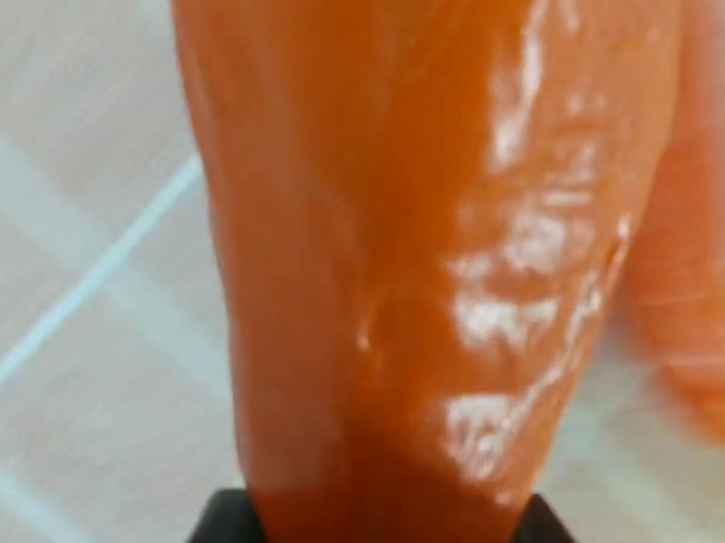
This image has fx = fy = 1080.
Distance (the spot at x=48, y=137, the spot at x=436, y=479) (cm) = 9.2
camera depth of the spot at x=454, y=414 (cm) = 8.8
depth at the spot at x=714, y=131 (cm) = 18.8
